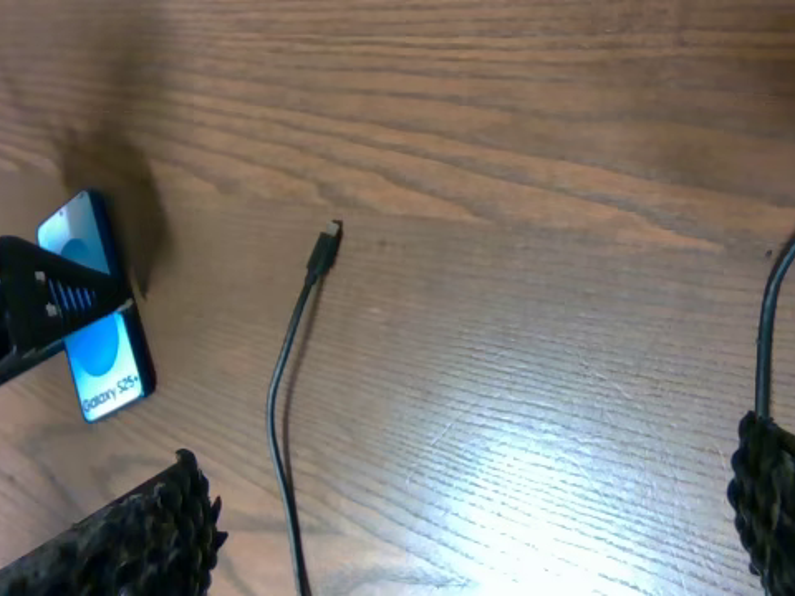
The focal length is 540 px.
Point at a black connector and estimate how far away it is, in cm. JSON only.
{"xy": [323, 254], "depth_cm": 29.5}
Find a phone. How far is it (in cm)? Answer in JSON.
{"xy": [111, 365], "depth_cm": 36.1}
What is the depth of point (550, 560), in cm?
25.0
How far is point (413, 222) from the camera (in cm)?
27.8
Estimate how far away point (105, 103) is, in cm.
38.1
